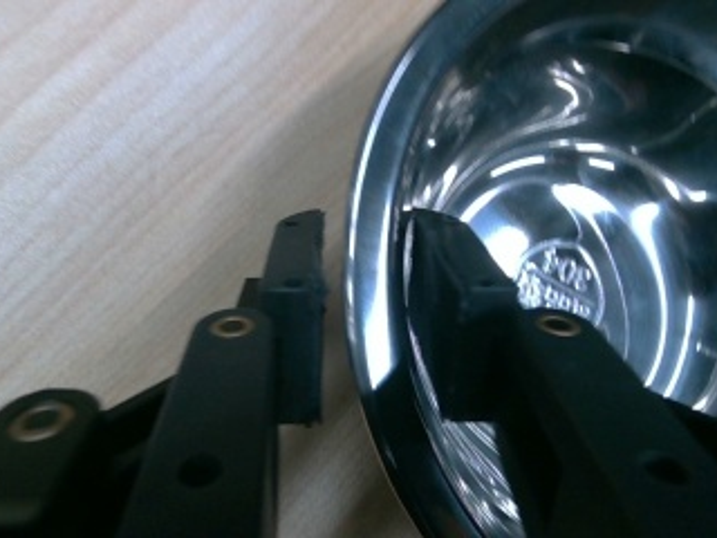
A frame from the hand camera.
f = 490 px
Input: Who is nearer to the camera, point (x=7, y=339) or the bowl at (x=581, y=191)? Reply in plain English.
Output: Point (x=7, y=339) is closer.
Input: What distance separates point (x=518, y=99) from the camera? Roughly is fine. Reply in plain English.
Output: Roughly 11 cm from the viewpoint.
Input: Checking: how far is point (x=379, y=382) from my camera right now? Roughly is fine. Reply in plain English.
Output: Estimated at 8 cm.
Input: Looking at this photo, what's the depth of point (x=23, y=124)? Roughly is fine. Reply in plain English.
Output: It's roughly 10 cm from the lens.
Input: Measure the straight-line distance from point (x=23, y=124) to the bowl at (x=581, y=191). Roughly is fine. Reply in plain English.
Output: Straight line: 13 cm.
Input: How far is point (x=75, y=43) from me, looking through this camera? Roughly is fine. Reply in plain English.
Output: Estimated at 11 cm.
